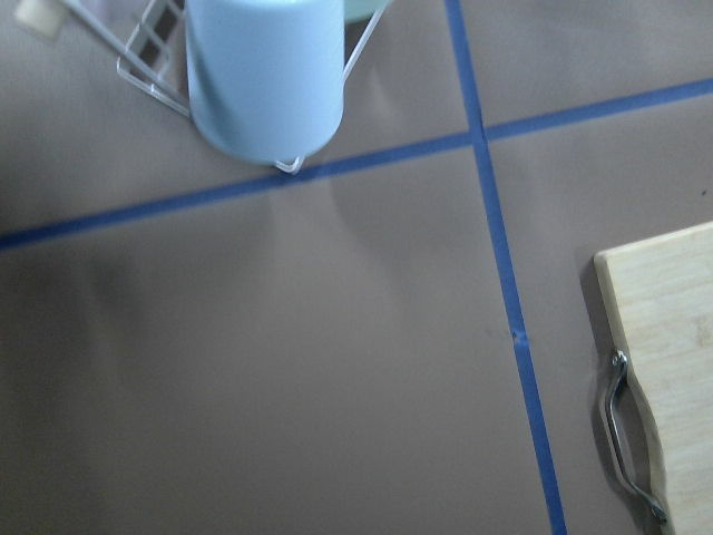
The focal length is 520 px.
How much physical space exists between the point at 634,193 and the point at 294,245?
0.731ft

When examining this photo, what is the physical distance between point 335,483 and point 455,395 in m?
0.098

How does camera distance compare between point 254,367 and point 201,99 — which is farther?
point 254,367

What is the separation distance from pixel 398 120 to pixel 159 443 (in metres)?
0.264

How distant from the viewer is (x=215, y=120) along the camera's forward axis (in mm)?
232

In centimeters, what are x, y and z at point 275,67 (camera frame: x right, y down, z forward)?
(-3.2, -8.0, 20.4)

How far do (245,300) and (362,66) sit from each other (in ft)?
0.560

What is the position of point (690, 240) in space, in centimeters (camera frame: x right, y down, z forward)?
(20.6, -1.9, 32.0)

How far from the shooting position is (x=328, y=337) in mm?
341

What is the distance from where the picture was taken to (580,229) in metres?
0.336

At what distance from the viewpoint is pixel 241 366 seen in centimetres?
34.2

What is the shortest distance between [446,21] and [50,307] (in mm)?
320

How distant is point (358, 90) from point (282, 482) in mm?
262

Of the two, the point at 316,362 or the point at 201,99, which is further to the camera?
the point at 316,362

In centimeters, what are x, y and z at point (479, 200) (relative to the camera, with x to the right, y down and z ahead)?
(8.0, -4.6, 33.7)

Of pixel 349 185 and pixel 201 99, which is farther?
pixel 349 185

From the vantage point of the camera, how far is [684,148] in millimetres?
333

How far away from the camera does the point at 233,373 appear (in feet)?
1.123

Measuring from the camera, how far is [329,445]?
34.2 centimetres

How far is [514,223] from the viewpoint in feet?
1.106

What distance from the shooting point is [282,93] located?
21.4 centimetres
